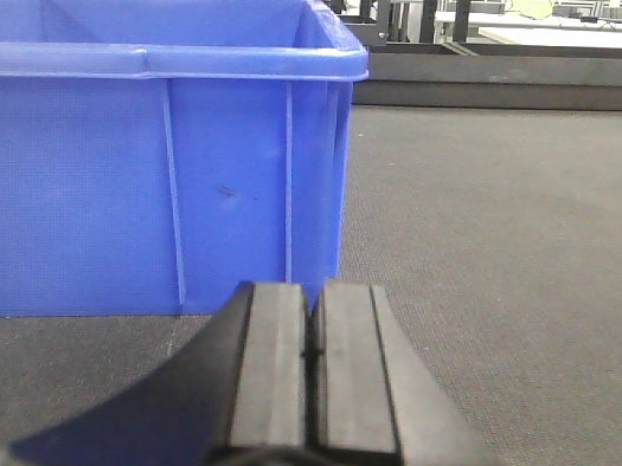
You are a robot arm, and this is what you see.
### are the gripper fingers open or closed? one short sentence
The fingers look closed or very nearly closed.

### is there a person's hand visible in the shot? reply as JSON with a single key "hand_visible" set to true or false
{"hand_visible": false}

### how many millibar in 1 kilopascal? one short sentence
One kilopascal is 10 millibar.

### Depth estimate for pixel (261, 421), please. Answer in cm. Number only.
7.6

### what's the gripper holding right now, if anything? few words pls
nothing, it looks empty

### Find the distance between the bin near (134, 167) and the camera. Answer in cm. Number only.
32.6

